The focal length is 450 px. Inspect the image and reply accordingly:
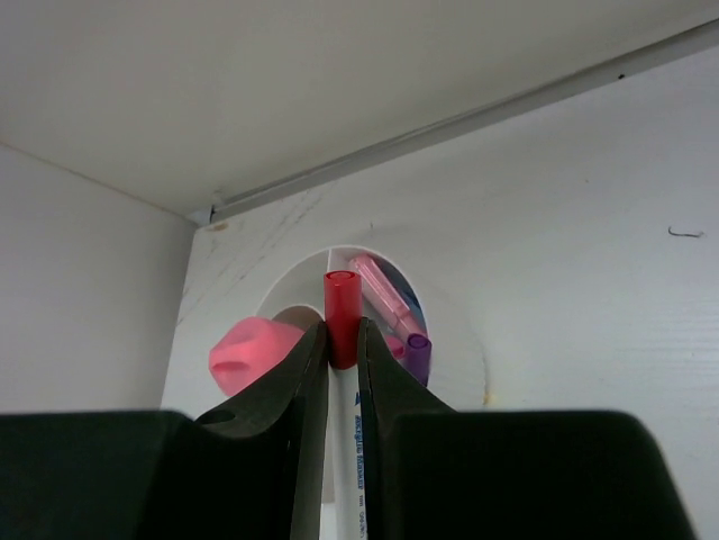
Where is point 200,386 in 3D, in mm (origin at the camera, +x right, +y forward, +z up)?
(-174, 477, -122)

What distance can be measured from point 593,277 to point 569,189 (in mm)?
64

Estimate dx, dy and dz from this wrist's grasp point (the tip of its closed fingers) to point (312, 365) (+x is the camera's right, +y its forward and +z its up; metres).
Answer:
(-0.006, -0.046, -0.002)

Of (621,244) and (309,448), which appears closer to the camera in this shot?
(309,448)

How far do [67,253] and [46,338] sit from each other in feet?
0.324

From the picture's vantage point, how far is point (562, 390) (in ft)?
0.862

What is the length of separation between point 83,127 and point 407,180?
0.332 meters

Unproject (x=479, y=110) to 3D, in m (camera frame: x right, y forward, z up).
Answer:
(0.098, 0.371, 0.136)

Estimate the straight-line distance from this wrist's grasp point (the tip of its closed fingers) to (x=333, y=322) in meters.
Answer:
0.009

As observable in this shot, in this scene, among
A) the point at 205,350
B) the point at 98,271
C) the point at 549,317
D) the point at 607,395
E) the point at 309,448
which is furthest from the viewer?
the point at 98,271

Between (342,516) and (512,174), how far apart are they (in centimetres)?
25.7

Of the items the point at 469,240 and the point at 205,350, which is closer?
the point at 469,240

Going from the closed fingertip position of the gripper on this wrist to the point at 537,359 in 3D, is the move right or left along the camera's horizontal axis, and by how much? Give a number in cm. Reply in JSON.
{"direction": "right", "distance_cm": 11.5}

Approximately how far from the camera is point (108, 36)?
332 mm

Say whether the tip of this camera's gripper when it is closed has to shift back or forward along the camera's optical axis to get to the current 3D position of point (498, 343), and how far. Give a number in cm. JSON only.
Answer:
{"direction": "forward", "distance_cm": 14.6}

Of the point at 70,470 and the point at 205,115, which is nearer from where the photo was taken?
the point at 70,470

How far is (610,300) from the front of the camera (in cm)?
26.1

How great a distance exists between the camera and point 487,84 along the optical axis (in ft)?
1.176

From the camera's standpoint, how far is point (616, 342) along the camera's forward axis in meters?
0.253

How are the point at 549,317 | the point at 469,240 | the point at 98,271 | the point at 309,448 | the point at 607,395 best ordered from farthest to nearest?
the point at 98,271, the point at 469,240, the point at 549,317, the point at 607,395, the point at 309,448

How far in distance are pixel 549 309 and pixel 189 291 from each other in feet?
1.395

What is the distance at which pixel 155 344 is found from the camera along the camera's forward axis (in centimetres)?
57.1

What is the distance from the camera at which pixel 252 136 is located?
445 millimetres

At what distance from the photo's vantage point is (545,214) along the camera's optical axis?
0.302 metres

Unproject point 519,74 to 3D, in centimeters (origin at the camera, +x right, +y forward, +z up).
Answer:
(12.4, 34.7, 15.6)

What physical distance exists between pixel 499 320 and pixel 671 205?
0.398 feet

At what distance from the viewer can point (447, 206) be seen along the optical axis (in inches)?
13.89
